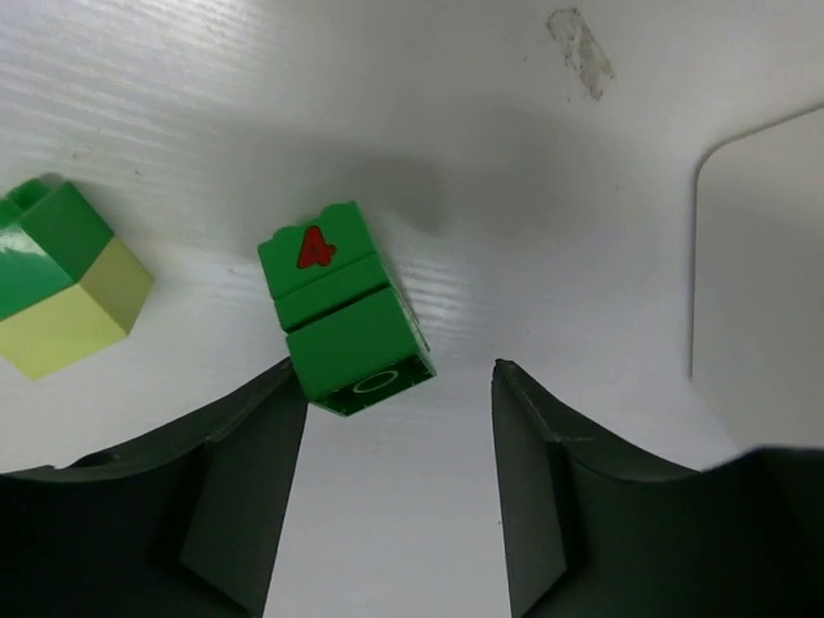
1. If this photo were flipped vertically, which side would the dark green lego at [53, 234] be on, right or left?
Left.
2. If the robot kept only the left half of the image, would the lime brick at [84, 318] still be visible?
Yes.
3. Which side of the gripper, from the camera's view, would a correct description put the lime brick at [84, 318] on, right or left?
Left.
